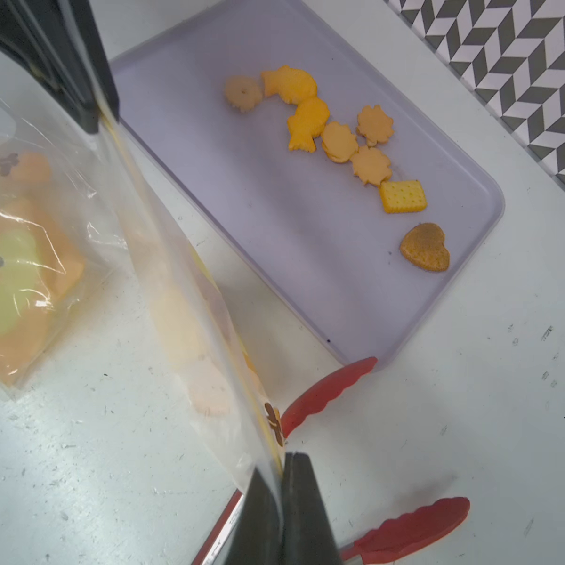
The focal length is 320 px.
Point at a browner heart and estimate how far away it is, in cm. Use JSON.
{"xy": [425, 247], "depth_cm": 31.6}
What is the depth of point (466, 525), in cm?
25.9
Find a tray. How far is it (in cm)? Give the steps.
Location: (277, 220)
Opposite edges: (174, 26), (440, 293)
Span in the image = √((440 - 174)² + (293 - 26)²) = 377 px
True span ≈ 39.5 cm
Distance from the camera = focal length · true span / span in the image = 320 · 39.5 / 377 = 33.5 cm
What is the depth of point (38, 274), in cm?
24.3
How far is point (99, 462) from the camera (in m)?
0.231
